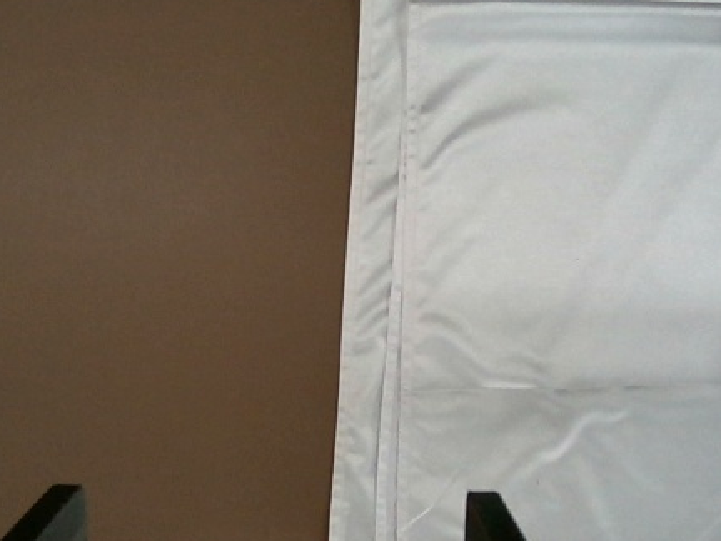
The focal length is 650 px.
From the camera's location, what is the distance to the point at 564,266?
611 millimetres

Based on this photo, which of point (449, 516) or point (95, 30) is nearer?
point (95, 30)

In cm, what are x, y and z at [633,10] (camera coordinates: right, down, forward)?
(24.5, -23.4, 59.9)

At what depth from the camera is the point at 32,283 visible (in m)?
0.585

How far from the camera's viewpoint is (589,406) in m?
0.620

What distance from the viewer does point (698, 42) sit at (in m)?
0.606

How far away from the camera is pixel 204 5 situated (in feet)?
1.906

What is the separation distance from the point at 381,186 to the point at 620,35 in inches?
10.04

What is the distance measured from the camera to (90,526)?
601 mm

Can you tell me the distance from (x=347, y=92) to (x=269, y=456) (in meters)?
0.347

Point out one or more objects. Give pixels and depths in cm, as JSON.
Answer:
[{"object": "cloth", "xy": [578, 202], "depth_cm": 60.9}]

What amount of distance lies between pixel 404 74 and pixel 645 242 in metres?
0.271

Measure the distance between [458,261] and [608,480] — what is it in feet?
0.832

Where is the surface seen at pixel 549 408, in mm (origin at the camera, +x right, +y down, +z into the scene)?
(177, 129, 618)

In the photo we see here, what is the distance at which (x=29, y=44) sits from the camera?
1.880 ft

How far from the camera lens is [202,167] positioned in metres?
0.589
